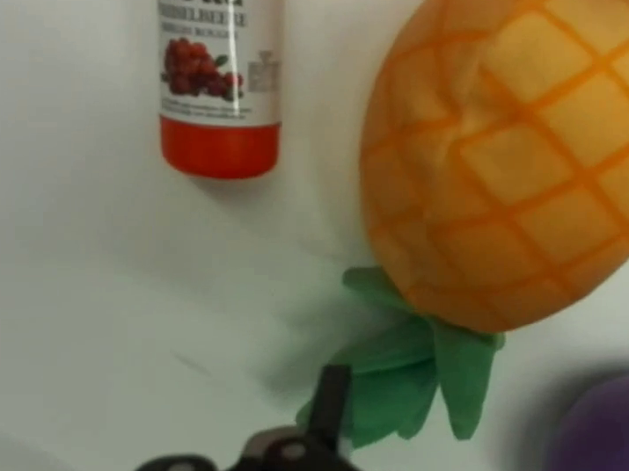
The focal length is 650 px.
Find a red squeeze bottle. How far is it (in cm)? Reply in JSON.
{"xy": [221, 20], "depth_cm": 15.6}
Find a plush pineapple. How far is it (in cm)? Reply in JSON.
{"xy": [541, 104], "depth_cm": 14.2}
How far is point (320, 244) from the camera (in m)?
0.222
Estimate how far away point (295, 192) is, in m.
0.211
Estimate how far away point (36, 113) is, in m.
0.183
